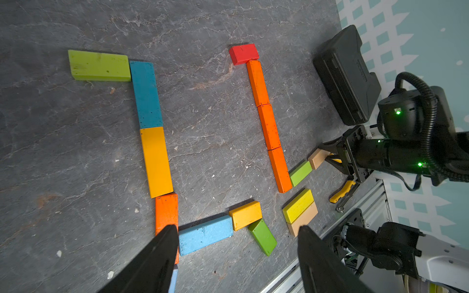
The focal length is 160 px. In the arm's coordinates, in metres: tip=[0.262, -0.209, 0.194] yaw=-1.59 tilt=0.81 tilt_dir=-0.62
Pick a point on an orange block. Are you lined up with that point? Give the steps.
Orange block: at (165, 202)
Where the gripper would land if it went straight down: (177, 197)
Gap right in the picture ≈ -0.016 m
Gap up in the picture ≈ -0.004 m
Picture right, in the arm's axes = (cos(yaw), sin(yaw)) = (cos(-1.59), sin(-1.59)) = (-0.019, -1.000)
Picture up, in the arm's axes = (-sin(yaw), cos(yaw)) = (1.000, -0.019)
Move = gap right × picture right + gap up × picture up = -0.016 × (-0.019, -1.000) + (-0.004) × (1.000, -0.019) = (-0.004, 0.016) m
New position = tip + move = (0.262, -0.209) + (-0.004, 0.016) = (0.258, -0.193) m
Length of the move = √((-0.004)² + 0.016²) = 0.016 m
Lined up (within 0.02 m)? 0.016 < 0.02, so yes
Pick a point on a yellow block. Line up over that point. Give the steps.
Yellow block: at (155, 154)
Where the gripper would land if it went straight down: (177, 197)
Gap right in the picture ≈ -0.033 m
Gap up in the picture ≈ 0.057 m
Picture right, in the arm's axes = (cos(yaw), sin(yaw)) = (cos(-1.59), sin(-1.59)) = (-0.019, -1.000)
Picture up, in the arm's axes = (-sin(yaw), cos(yaw)) = (1.000, -0.019)
Move = gap right × picture right + gap up × picture up = -0.033 × (-0.019, -1.000) + 0.057 × (1.000, -0.019) = (0.058, 0.032) m
New position = tip + move = (0.262, -0.209) + (0.058, 0.032) = (0.320, -0.177) m
Length of the move = √(0.058² + 0.032²) = 0.066 m
Lined up before the move (within 0.02 m)? 0.066 ≥ 0.02, so no
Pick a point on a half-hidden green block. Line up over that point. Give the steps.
Half-hidden green block: at (91, 65)
Where the gripper would land if it went straight down: (177, 197)
Gap right in the picture ≈ -0.112 m
Gap up in the picture ≈ 0.157 m
Picture right, in the arm's axes = (cos(yaw), sin(yaw)) = (cos(-1.59), sin(-1.59)) = (-0.019, -1.000)
Picture up, in the arm's axes = (-sin(yaw), cos(yaw)) = (1.000, -0.019)
Move = gap right × picture right + gap up × picture up = -0.112 × (-0.019, -1.000) + 0.157 × (1.000, -0.019) = (0.159, 0.109) m
New position = tip + move = (0.262, -0.209) + (0.159, 0.109) = (0.421, -0.100) m
Length of the move = √(0.159² + 0.109²) = 0.193 m
Lined up before the move (within 0.02 m)? 0.193 ≥ 0.02, so no
